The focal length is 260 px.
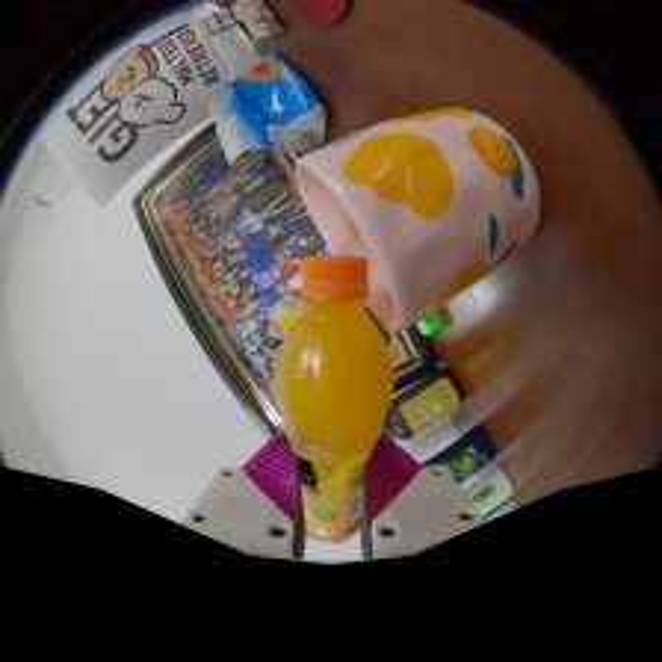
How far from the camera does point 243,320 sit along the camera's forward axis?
43.8 centimetres

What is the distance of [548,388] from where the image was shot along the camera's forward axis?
14.6cm

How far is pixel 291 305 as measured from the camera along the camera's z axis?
0.419m

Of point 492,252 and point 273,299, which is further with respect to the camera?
point 273,299

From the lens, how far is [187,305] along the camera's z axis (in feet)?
1.380

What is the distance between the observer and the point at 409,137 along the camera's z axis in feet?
0.239

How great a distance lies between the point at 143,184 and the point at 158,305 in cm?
27.7

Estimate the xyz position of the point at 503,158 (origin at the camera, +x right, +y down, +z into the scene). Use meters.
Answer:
(0.071, -0.071, 0.069)

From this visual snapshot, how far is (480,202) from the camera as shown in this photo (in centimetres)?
7.5

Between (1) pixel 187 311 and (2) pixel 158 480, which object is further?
(2) pixel 158 480

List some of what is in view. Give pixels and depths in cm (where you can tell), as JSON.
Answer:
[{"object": "small blue-and-white carton", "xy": [267, 107]}, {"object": "pale pink cup", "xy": [421, 196], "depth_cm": 7.1}]

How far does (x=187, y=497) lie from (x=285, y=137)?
89.8 cm

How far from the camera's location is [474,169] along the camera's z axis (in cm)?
7.1

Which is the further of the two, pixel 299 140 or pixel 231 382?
pixel 231 382

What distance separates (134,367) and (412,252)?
2.236ft

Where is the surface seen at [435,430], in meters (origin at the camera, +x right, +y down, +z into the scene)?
(0.234, 0.228, 0.521)

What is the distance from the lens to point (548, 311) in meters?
0.118
